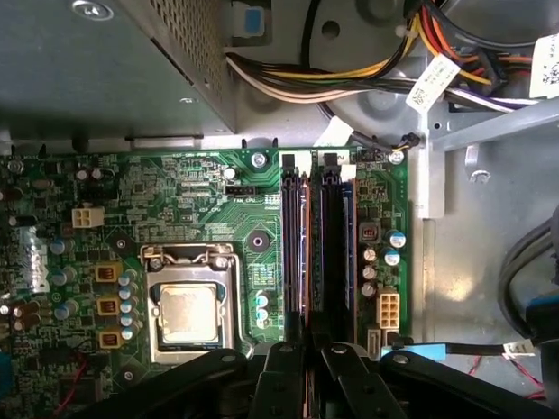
**Which is the more distant of the metal drive cage near 96,59 and the green motherboard near 197,193?**
The green motherboard

**Tell me: the surface at 256,223 or the surface at 357,413, which is nearer the camera?**
The surface at 357,413

**how far between the green motherboard near 197,193 and the processor socket near 187,312
(Unit: centimetres)**
6.4 centimetres

**So how far away from us is the processor socket near 187,312 in this picture in centimetres?**
19.0 centimetres

**How far into the scene is the surface at 80,95, counting from the camera in centimetres?**
11.2 centimetres

**What is the Euclidean distance between the surface at 74,59 and the metal drive cage near 96,59 in centimetres?**
0.5 centimetres

**Is the surface at 173,195 at a shallower depth than the surface at 74,59? Write 1 for yes and 0 for no.**
0

